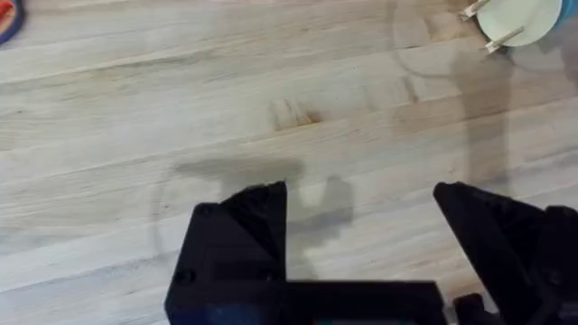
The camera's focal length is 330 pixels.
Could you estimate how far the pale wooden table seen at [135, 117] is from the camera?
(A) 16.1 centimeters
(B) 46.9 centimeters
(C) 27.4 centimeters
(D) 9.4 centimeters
B
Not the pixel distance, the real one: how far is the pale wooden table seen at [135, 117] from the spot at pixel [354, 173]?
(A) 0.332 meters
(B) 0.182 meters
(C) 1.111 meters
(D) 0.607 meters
A
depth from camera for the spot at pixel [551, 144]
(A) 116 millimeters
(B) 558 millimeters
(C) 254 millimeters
B
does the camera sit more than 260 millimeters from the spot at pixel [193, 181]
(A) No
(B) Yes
B
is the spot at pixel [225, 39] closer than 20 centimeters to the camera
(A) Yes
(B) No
B
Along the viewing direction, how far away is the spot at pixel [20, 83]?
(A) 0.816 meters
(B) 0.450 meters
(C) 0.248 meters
B
